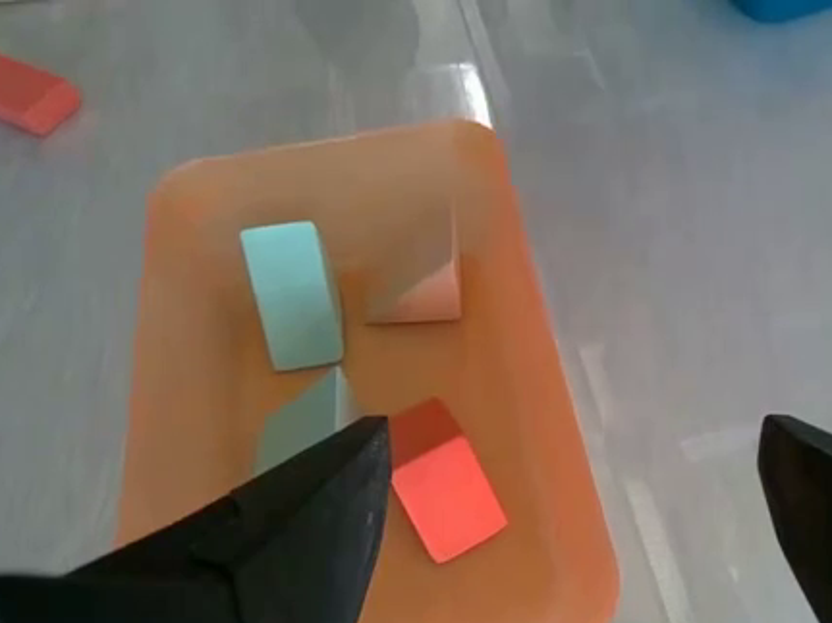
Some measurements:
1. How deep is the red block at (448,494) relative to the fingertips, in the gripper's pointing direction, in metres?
0.087
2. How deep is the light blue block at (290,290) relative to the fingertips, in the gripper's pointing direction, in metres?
0.142
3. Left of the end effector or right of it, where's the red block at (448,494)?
left
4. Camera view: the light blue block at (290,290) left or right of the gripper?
left
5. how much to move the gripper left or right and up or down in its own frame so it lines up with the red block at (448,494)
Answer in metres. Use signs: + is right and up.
(-0.032, -0.067)
